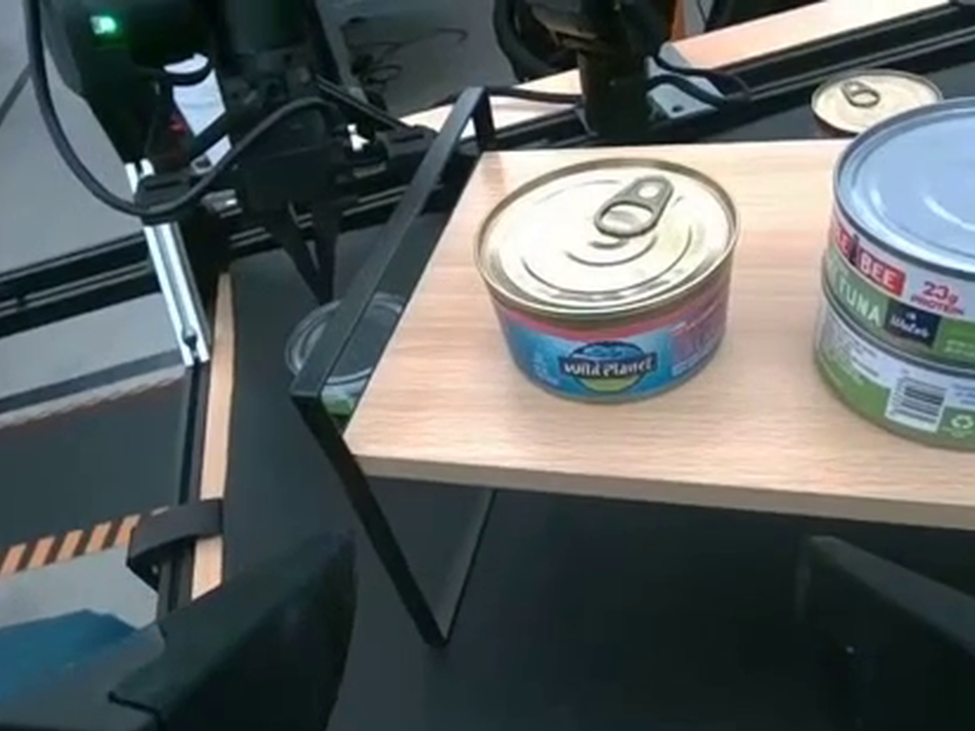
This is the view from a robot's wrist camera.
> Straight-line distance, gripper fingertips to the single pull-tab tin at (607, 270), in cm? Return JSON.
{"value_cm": 15.0}
